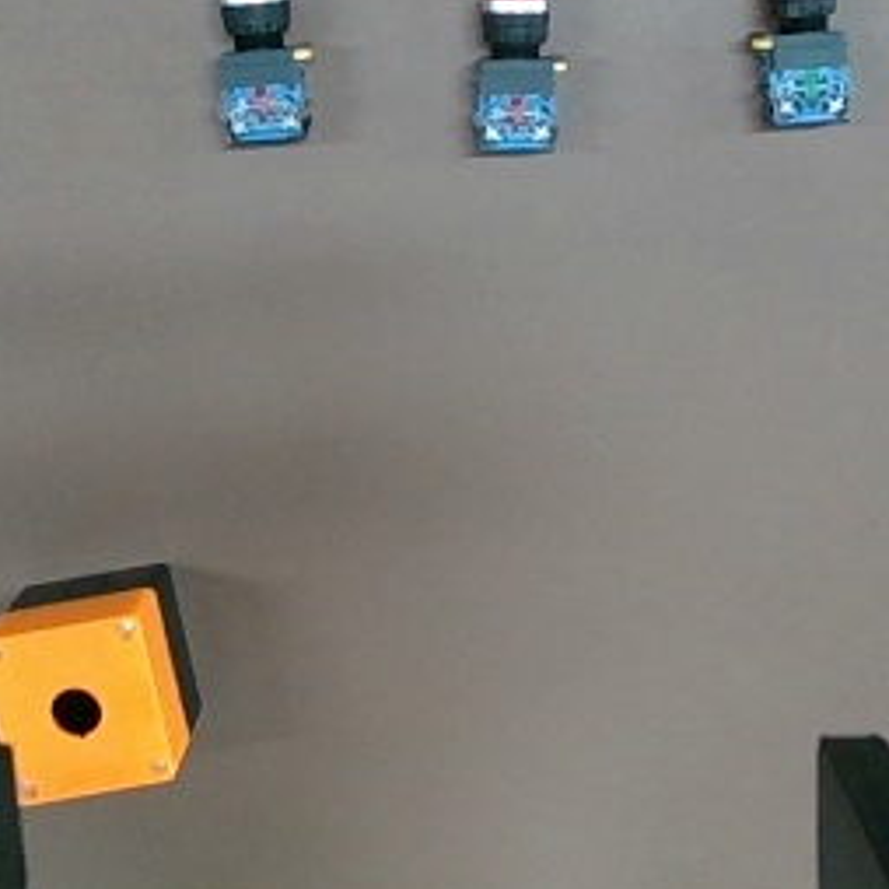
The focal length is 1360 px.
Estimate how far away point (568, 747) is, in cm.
66.0
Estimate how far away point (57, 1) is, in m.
0.597
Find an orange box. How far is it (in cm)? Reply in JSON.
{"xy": [85, 666], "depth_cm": 58.3}
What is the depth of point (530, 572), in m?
0.645
